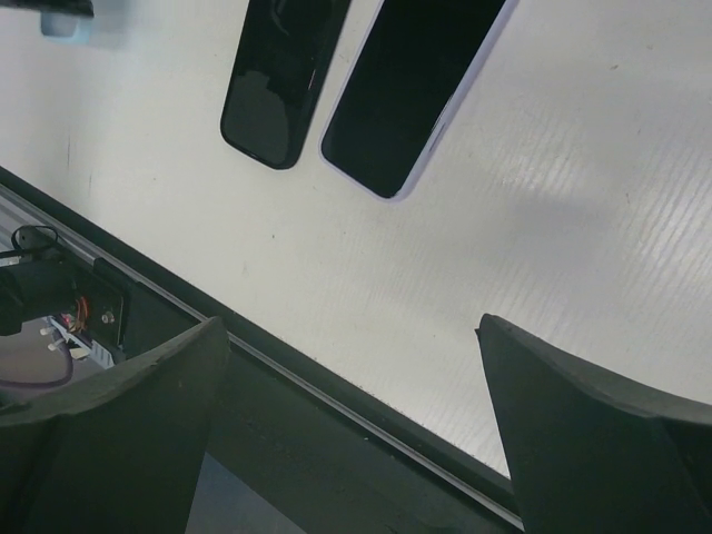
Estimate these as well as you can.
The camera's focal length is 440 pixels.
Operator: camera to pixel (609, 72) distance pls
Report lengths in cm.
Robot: About 22.7 cm from the camera.
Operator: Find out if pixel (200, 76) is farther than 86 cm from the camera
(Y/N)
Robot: N.
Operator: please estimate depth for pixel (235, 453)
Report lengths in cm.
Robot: 42.3 cm or so.
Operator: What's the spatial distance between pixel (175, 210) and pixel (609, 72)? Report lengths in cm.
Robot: Approximately 35.3 cm.
